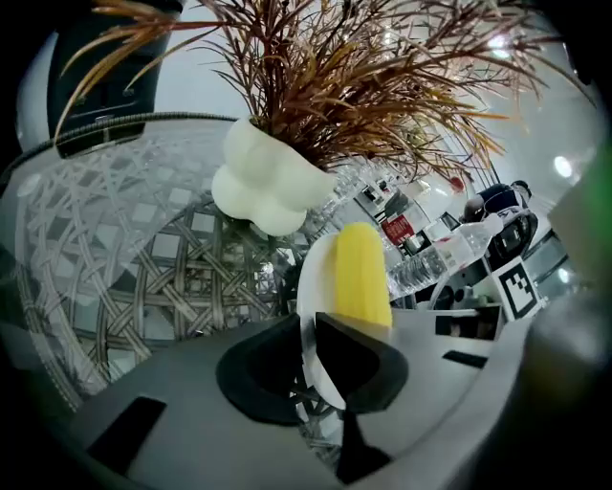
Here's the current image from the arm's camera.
Find the distance between the lumpy white vase at (264, 181) and the camera. [inches] Answer: 3.5 inches.
Find the distance between pixel (399, 279) and the camera. [inches] Answer: 9.1 inches.
Find the distance between pixel (264, 228) and the camera. [inches] Answer: 4.8 inches.
